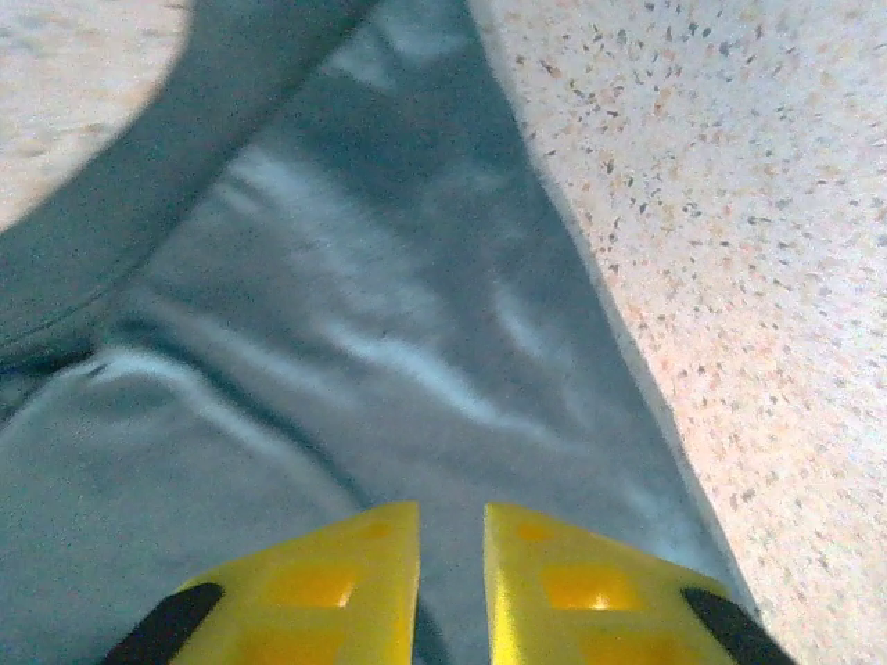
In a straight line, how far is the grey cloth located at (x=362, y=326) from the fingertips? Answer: 2.9 in.
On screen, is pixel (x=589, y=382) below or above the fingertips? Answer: Above.
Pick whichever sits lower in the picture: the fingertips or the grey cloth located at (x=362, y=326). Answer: The fingertips.
